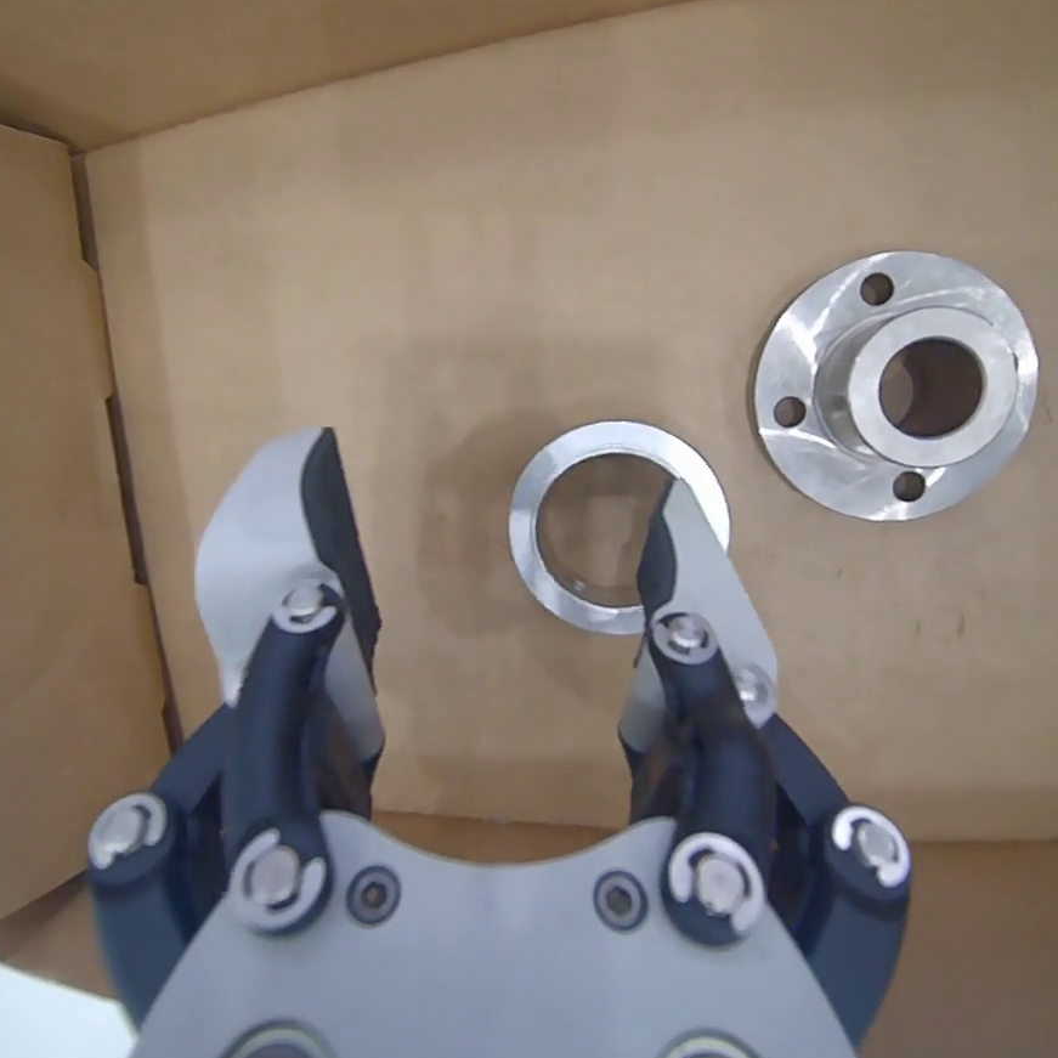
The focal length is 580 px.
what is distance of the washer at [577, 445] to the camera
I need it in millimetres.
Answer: It's about 128 millimetres away.
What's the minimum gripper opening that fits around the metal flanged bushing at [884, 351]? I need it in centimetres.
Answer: About 5.6 centimetres.
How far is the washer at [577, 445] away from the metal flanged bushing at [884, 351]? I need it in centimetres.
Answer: Best guess: 6.0 centimetres.
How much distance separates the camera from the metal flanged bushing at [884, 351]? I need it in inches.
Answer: 4.1 inches from the camera.
